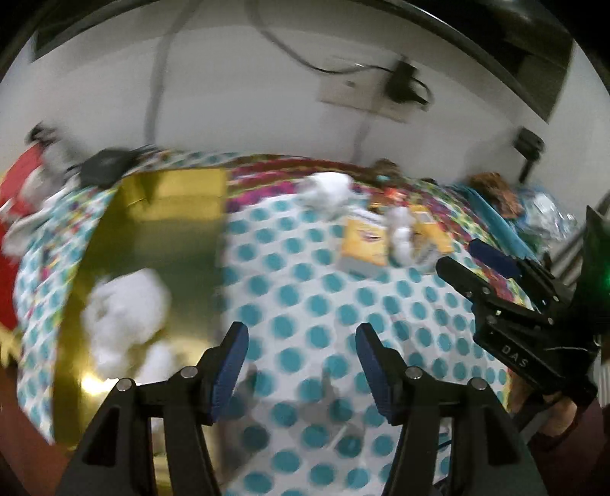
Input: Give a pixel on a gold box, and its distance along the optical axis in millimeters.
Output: column 152, row 244, 241 mm
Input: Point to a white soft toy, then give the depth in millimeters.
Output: column 126, row 305, 152 mm
